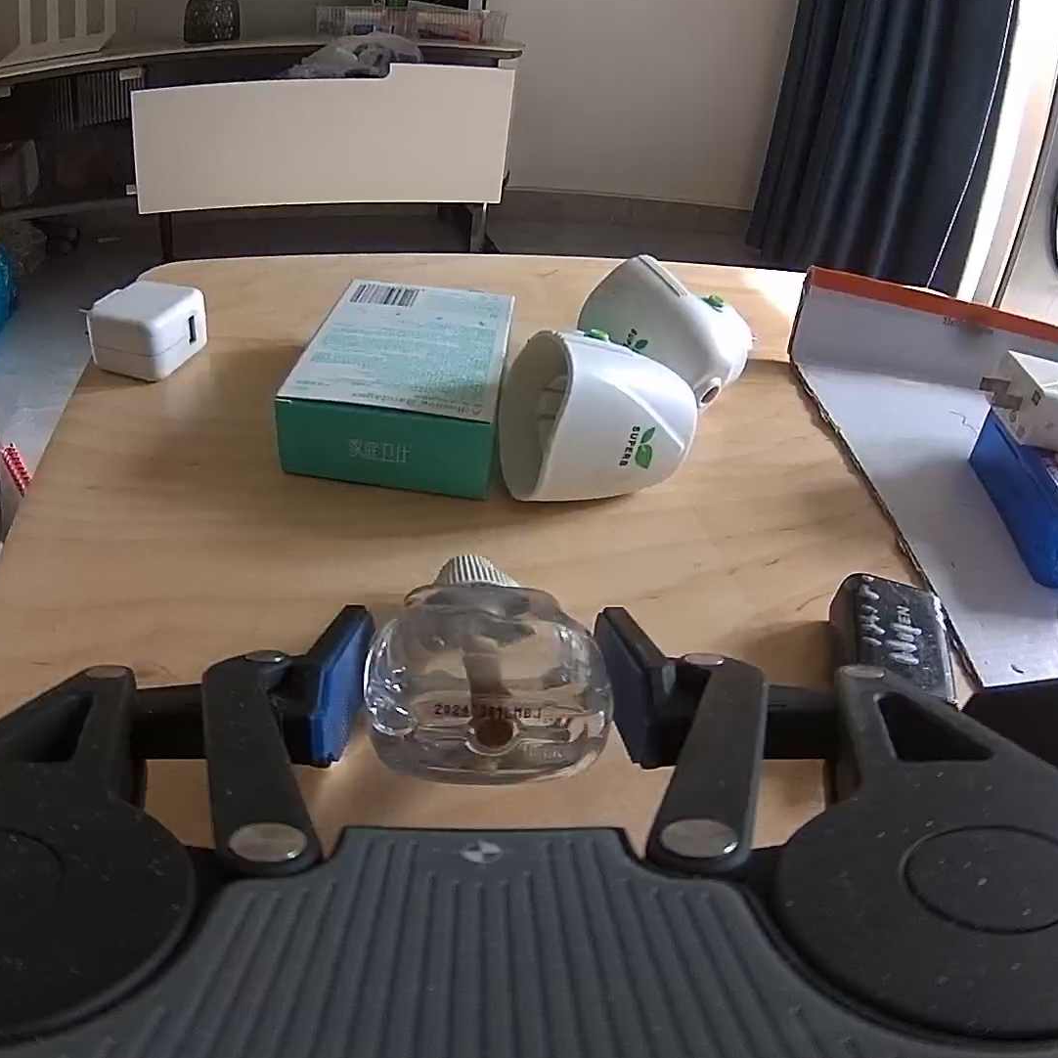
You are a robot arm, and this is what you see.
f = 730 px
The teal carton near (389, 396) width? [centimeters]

roughly 6.7 centimeters

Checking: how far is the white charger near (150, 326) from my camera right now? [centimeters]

roughly 26.1 centimeters

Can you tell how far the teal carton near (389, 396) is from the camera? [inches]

roughly 8.8 inches

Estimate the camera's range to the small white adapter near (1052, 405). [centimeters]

roughly 22.0 centimeters

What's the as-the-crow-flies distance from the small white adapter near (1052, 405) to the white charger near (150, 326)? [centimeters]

roughly 35.4 centimeters

